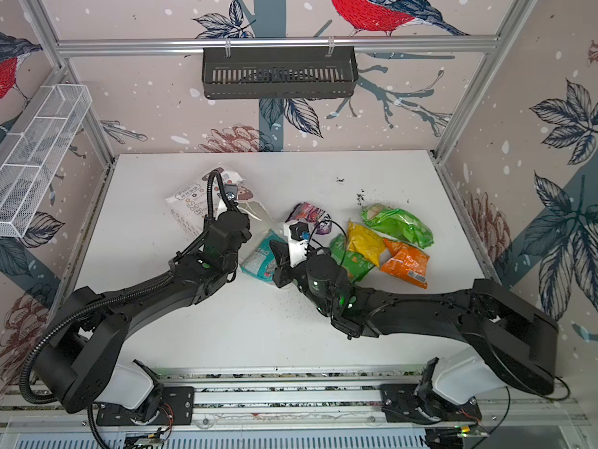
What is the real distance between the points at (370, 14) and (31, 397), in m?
1.028
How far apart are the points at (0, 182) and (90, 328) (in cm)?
41.9
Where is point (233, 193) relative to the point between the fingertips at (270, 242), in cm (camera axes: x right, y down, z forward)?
-8.1, -11.6, -8.1
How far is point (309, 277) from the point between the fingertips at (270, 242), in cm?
20.3
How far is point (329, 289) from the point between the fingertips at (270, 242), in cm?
22.0
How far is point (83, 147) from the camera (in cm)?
112.9
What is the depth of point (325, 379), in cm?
80.5
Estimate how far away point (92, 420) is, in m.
0.709
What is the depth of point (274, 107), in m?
1.135
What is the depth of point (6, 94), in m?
0.794
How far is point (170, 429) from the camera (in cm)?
71.4
